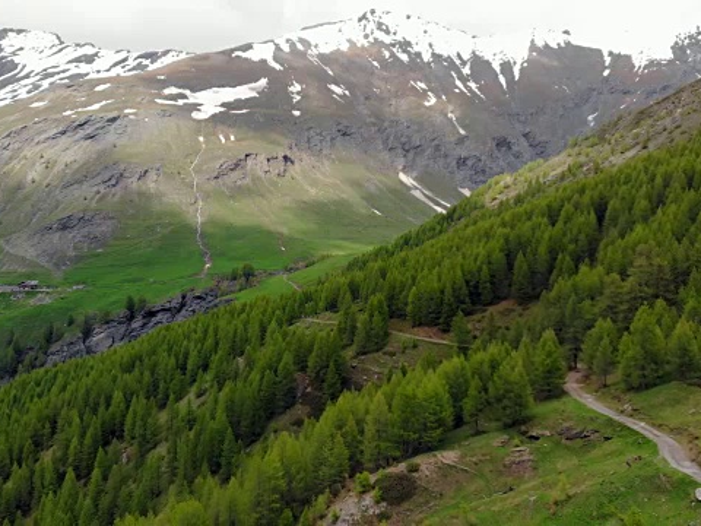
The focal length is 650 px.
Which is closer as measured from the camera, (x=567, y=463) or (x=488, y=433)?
(x=567, y=463)

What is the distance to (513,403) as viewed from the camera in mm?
73911

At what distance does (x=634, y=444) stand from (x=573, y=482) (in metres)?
8.71

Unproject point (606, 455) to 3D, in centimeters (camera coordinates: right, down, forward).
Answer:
(2378, 1782, 6007)

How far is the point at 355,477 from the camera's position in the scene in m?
74.7

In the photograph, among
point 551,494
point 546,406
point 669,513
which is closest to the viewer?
point 669,513

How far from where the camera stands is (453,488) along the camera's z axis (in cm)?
6451

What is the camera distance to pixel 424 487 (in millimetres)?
65150

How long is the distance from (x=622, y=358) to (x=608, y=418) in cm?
1127

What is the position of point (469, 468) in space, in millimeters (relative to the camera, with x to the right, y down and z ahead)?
(12288, 21171, 66877)

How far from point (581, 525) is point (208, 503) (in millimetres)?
47354

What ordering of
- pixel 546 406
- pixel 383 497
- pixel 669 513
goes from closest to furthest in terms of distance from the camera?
pixel 669 513 < pixel 383 497 < pixel 546 406

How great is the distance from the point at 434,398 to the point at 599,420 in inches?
713

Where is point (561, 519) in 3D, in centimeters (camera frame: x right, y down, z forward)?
(1648, 2001, 5058)

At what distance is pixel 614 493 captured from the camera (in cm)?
5028

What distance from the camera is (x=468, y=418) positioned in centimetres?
7787

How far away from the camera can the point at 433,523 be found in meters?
58.6

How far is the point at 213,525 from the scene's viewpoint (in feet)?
246

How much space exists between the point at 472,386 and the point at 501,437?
8169 millimetres

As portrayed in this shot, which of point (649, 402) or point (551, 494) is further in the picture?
point (649, 402)

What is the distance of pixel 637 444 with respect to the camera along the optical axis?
59779 millimetres

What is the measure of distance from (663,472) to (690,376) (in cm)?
2689
